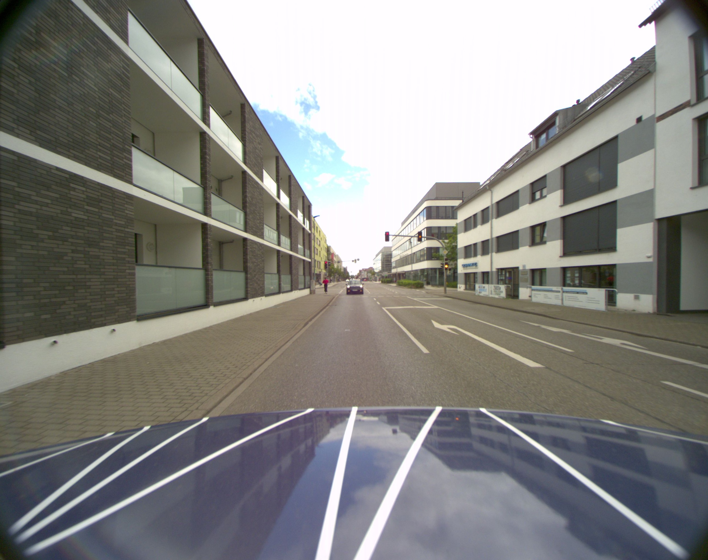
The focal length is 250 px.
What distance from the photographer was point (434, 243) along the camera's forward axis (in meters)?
44.6

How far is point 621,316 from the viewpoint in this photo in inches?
362

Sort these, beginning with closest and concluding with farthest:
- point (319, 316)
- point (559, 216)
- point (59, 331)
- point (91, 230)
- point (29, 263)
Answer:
point (29, 263) < point (59, 331) < point (91, 230) < point (319, 316) < point (559, 216)

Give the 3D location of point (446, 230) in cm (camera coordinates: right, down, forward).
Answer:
(1767, -1008, 4839)

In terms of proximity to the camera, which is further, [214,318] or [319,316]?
[319,316]

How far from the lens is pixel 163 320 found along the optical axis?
246 inches

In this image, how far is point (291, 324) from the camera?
9203 mm

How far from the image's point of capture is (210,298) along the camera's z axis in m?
8.06

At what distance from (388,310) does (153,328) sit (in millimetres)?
9555

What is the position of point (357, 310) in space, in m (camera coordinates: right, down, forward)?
(0.14, 1.51, 13.76)

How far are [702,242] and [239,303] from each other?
17.6 meters

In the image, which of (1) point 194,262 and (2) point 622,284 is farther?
(2) point 622,284

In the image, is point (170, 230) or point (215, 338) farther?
point (170, 230)

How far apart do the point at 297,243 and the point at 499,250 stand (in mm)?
16138

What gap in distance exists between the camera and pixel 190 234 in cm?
790

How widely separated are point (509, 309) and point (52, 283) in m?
15.2

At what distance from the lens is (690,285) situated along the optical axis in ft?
29.9

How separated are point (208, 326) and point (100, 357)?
3.38 m

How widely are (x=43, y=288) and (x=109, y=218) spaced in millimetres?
1688

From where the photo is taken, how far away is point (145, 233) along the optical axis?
7692 millimetres

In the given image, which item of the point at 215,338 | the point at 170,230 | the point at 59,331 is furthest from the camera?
the point at 170,230

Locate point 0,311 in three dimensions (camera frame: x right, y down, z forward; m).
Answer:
(-4.76, 0.39, 3.34)

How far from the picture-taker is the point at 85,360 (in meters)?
4.37
